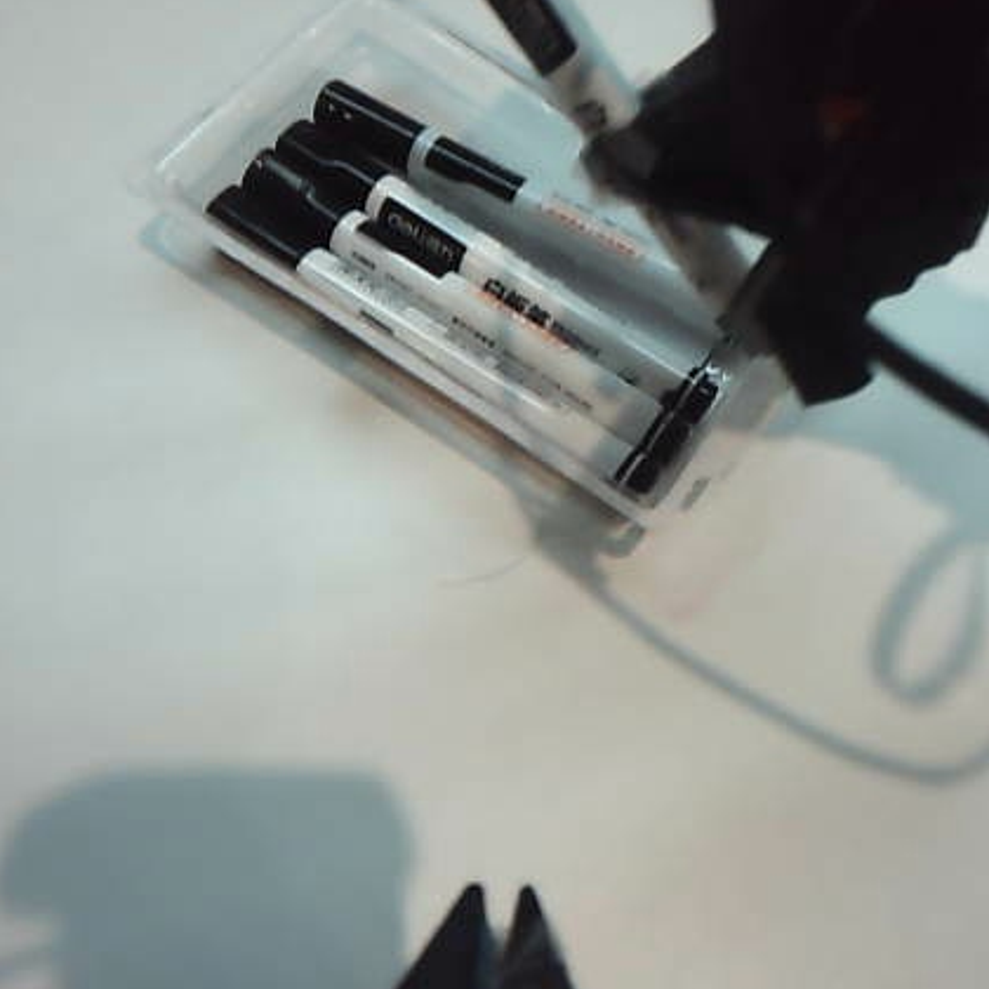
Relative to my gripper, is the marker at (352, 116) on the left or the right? From what I can see, left.
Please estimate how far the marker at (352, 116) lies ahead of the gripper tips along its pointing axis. 24 cm more.
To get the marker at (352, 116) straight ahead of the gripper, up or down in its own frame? The gripper should go up.
